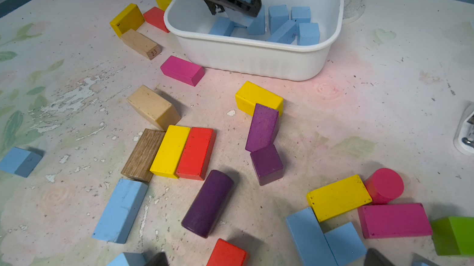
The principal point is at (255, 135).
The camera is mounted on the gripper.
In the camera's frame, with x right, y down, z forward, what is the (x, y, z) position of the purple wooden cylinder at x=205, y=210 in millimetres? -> -56, 63, 202
